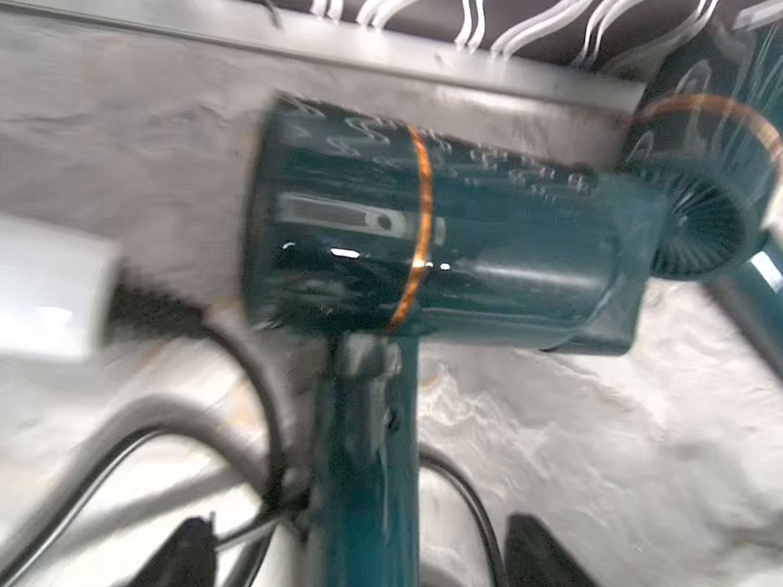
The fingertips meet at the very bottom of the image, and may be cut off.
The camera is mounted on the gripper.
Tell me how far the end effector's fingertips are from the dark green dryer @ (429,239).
about 3.1 in
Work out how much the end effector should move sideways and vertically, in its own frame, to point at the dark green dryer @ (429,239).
right by 0.8 in, then up by 1.4 in
